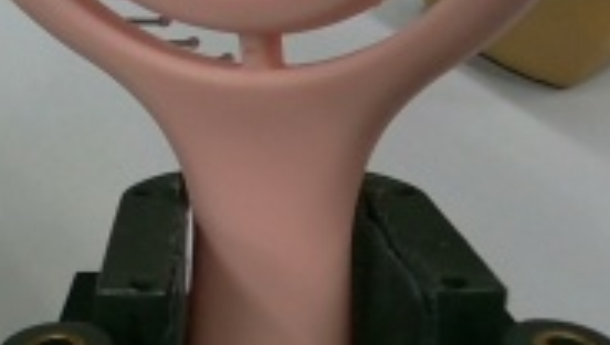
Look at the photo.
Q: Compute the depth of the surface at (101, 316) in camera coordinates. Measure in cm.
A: 7.1 cm
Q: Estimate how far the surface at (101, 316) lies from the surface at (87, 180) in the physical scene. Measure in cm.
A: 16.2 cm
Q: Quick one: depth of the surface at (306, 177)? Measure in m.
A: 0.089 m
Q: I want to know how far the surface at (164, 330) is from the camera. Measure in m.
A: 0.072 m
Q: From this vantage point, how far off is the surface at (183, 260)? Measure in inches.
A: 3.3 in
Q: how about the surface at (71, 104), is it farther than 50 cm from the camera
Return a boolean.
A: false
